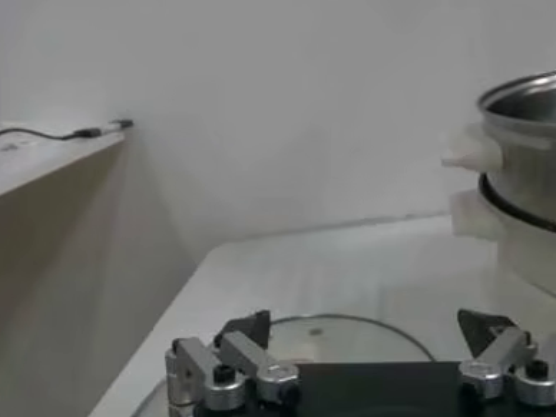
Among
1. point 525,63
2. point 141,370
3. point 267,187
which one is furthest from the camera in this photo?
point 267,187

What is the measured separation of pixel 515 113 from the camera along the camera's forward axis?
0.415 m

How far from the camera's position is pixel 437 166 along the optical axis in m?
0.692

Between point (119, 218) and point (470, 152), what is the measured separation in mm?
649

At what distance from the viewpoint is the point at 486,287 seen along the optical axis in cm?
50.7

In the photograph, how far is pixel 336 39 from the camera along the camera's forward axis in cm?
66.1

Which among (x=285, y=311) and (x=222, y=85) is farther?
(x=222, y=85)

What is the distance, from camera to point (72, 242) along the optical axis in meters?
0.877

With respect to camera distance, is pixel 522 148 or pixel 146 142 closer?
pixel 522 148

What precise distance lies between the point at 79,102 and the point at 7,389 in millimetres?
637

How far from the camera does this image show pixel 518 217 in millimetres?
319

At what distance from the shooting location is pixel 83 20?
73.6 centimetres

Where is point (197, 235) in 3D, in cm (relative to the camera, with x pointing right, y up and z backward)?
(-13.3, -4.6, -82.2)

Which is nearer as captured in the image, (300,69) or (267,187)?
(300,69)

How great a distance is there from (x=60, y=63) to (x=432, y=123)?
1.881 ft

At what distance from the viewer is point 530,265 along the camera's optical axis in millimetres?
333

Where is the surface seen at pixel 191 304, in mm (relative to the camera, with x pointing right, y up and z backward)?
(-109, -124, -628)

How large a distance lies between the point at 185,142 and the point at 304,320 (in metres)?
0.378

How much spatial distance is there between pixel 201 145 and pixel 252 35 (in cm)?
18.8

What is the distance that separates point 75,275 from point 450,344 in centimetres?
70.2

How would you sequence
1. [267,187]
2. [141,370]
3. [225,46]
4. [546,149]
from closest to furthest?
1. [546,149]
2. [141,370]
3. [225,46]
4. [267,187]

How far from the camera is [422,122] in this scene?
67.4 cm

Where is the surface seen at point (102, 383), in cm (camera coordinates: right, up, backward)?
(-34.2, -34.5, -98.0)
